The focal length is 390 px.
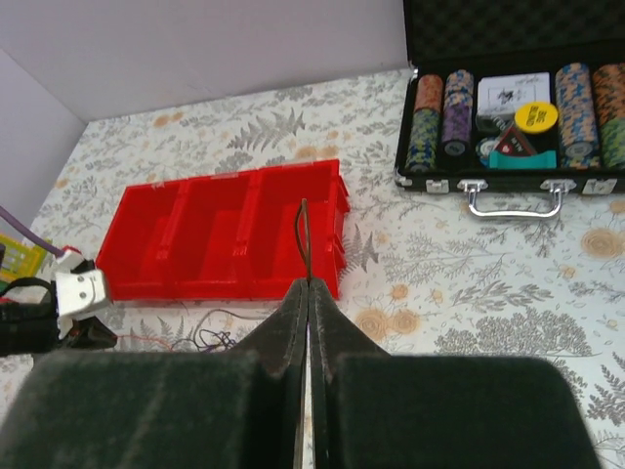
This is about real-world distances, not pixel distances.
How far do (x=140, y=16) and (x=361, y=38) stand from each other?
38.9 centimetres

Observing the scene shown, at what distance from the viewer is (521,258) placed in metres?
0.451

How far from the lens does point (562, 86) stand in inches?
19.79

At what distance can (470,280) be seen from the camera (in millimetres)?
458

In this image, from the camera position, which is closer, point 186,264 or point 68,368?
point 68,368

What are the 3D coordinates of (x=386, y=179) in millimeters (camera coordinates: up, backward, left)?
(88, -570, -109)

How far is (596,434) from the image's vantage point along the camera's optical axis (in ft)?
1.155

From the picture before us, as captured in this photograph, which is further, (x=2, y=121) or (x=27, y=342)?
(x=2, y=121)

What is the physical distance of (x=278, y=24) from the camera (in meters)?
0.644

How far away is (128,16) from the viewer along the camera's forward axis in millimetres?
667

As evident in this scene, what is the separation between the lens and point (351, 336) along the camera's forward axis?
0.089m

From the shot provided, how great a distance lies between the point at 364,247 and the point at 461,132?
20.2 cm

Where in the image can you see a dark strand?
(302, 234)

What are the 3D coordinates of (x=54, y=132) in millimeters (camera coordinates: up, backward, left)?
(247, -881, 601)

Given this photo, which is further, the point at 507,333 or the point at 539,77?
the point at 539,77

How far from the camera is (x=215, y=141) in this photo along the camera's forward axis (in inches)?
29.12

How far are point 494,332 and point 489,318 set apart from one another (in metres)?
0.017

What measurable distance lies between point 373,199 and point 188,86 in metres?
0.490
